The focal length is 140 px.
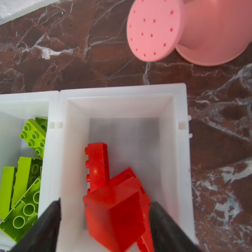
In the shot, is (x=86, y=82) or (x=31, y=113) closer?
(x=31, y=113)

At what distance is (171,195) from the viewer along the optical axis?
0.14 m

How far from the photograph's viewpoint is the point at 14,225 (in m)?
0.14

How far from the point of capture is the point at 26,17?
0.859 ft

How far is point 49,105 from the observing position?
137 mm

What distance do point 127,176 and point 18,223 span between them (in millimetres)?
137

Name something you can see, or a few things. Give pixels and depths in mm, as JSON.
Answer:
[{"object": "containers", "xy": [124, 91], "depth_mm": 134}]

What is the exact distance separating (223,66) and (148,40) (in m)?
0.16

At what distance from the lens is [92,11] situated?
24.9 centimetres

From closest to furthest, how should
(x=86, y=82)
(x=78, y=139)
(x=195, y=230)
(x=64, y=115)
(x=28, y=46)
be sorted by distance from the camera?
(x=64, y=115) → (x=78, y=139) → (x=195, y=230) → (x=86, y=82) → (x=28, y=46)

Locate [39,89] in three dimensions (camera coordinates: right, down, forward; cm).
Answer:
(-15.4, -6.1, 23.0)

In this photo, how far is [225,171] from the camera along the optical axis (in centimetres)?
19.2

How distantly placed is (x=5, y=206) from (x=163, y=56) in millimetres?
246

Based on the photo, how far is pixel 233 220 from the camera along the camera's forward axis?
0.18m

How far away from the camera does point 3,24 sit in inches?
10.39

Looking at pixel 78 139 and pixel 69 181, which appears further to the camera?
pixel 78 139

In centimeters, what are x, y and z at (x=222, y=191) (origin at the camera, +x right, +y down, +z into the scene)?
(11.1, 7.3, 18.9)

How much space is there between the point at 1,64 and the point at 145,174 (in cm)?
32.7
